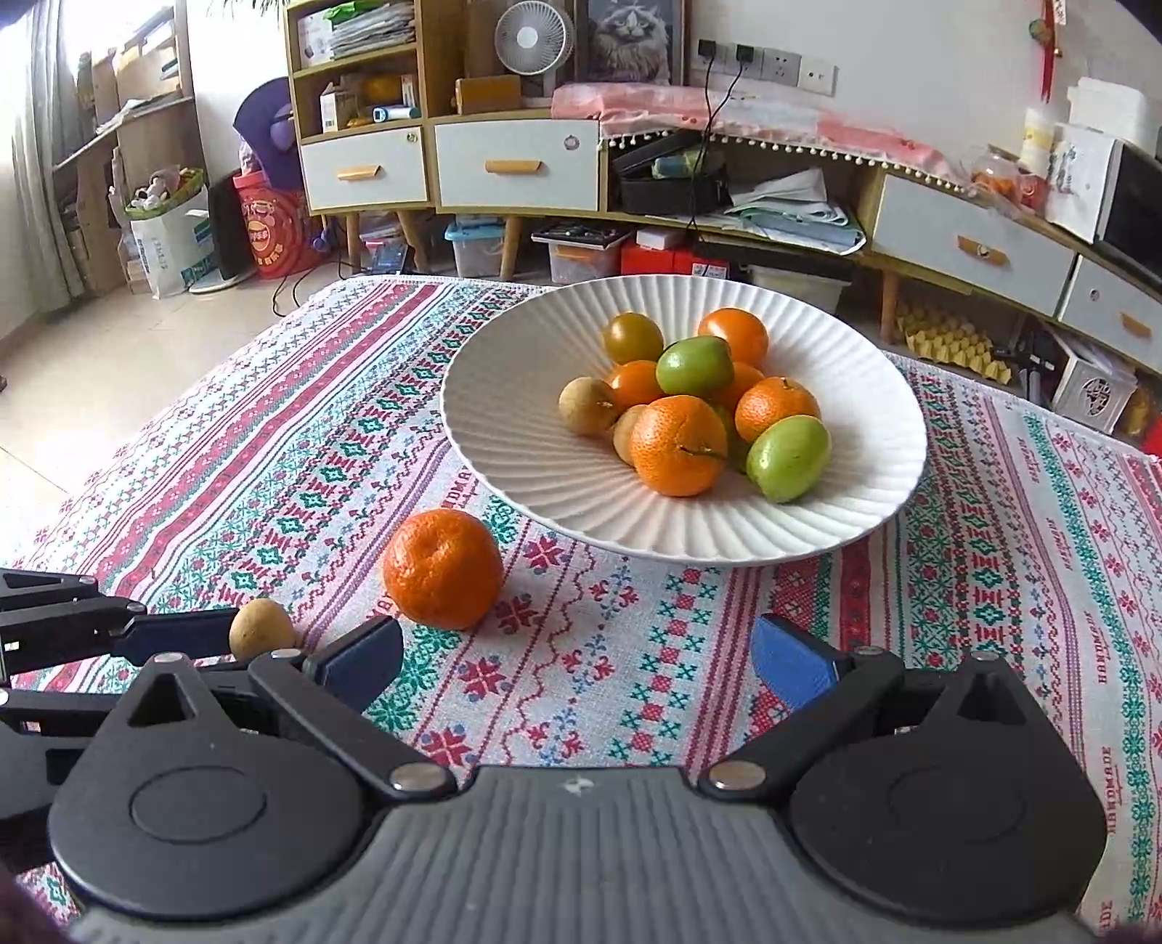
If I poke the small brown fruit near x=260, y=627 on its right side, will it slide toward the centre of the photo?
No.
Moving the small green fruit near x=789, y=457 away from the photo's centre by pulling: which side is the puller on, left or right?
Right.
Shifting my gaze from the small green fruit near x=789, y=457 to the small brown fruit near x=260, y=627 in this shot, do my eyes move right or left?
Left.
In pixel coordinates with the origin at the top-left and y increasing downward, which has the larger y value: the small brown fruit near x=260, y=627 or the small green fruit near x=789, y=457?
The small brown fruit.
